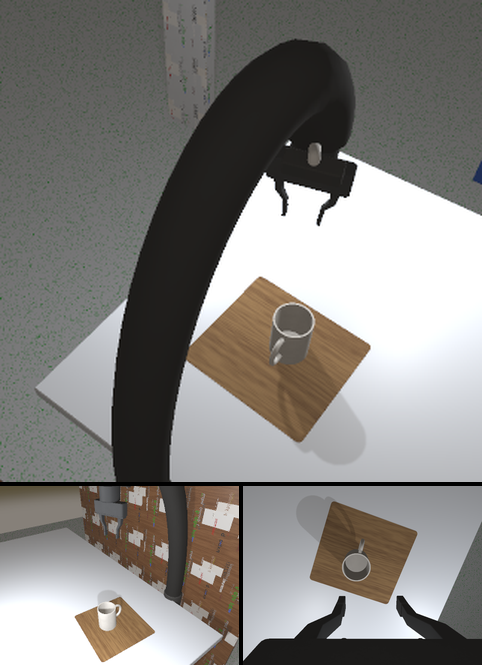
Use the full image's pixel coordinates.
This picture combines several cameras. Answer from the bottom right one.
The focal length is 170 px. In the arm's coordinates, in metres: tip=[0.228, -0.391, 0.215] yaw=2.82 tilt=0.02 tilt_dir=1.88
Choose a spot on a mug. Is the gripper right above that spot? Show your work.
Mug: at (356, 564)
Going straight down, the gripper lands at: (361, 553)
Error right in the image ≈ -0.012 m
Error up in the image ≈ -0.045 m
Image right, in the arm's axes = (cos(yaw), sin(yaw)) = (cos(2.82), sin(2.82)) = (-0.949, 0.316)
Image up, in the arm's axes = (-sin(yaw), cos(yaw)) = (-0.316, -0.949)
Move = error right × image right + error up × image up = -0.012 × (-0.949, 0.316) + (-0.045) × (-0.316, -0.949) = (0.026, 0.039) m
New position = tip + move = (0.228, -0.391) + (0.026, 0.039) = (0.254, -0.352) m
Distance to move = √(0.026² + 0.039²) = 0.047 m
Lined up (within 0.02 m)? 0.047 ≥ 0.02, so no
